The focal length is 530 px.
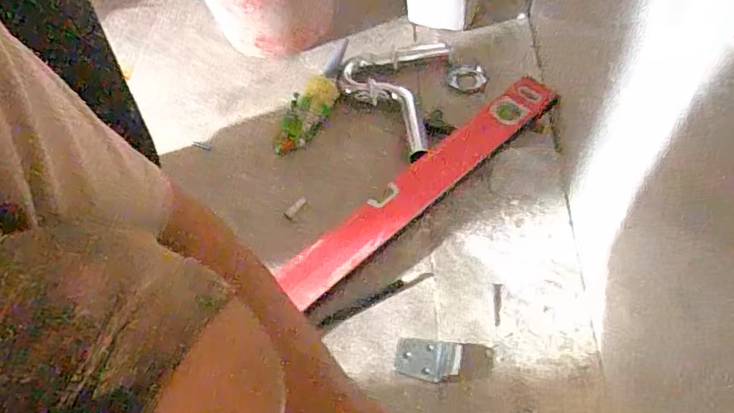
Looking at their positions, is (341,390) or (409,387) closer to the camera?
(341,390)

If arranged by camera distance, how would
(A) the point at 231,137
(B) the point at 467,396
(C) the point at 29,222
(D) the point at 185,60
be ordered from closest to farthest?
(C) the point at 29,222
(B) the point at 467,396
(A) the point at 231,137
(D) the point at 185,60

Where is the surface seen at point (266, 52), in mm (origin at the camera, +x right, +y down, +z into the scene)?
(-171, -261, 894)

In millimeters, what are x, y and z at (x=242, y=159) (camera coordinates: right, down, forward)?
(-186, -70, 790)

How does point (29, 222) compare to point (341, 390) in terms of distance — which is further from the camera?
point (341, 390)

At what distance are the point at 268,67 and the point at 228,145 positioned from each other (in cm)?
16.3

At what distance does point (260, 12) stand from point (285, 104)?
0.14 meters

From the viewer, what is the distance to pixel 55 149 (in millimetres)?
238

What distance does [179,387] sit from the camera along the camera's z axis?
33.4cm

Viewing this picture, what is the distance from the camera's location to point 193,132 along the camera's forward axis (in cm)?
82.3

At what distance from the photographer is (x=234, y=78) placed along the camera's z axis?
88.8 centimetres

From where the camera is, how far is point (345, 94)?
0.80 meters

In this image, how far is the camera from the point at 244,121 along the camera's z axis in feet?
2.63

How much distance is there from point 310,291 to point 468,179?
0.25m

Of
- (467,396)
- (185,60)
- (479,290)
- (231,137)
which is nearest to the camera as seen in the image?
(467,396)

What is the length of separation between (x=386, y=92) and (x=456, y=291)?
32.3 centimetres

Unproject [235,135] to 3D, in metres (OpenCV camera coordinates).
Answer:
(-0.198, -0.107, 0.796)

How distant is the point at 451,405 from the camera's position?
0.54m

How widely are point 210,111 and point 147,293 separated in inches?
23.78

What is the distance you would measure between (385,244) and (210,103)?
406 mm

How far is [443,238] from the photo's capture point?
661 millimetres

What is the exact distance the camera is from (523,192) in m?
0.68
